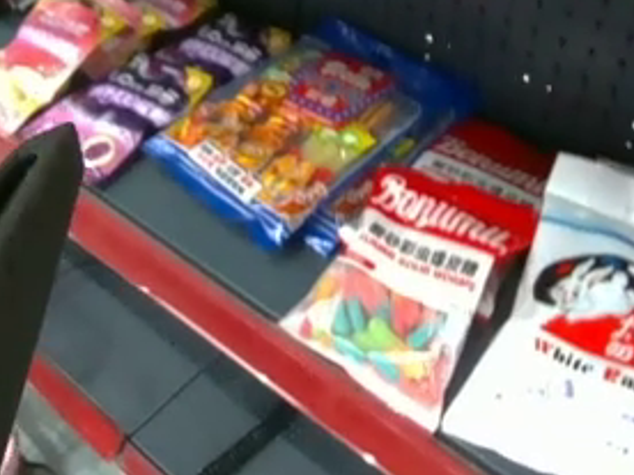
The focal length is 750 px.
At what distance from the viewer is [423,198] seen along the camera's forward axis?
21.99 inches

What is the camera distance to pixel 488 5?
61.8 cm

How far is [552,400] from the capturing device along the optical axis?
475mm

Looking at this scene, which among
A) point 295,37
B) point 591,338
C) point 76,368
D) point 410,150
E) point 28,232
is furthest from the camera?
point 76,368

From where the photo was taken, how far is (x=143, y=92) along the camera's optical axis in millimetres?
695

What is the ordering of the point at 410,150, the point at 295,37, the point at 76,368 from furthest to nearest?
the point at 76,368
the point at 295,37
the point at 410,150

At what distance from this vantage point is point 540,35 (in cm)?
60.3

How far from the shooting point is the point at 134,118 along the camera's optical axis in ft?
2.194

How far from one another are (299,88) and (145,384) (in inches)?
18.94

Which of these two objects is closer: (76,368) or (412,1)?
(412,1)

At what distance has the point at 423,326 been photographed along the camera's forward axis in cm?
51.3

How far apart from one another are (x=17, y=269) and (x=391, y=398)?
0.421m

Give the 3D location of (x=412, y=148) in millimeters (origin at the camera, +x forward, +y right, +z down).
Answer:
(634, 81, -75)

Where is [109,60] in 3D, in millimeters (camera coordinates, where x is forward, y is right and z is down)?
(736, -204, -175)

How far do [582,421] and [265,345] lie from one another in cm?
21.4

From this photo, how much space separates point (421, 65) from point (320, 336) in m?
0.274

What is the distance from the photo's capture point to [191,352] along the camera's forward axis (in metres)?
0.982

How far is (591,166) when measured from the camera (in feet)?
1.757

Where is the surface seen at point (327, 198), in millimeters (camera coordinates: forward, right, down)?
(589, 9, -30)

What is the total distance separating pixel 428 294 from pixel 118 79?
37.8 cm

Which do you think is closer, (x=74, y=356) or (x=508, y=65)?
(x=508, y=65)

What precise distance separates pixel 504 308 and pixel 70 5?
52.5 centimetres
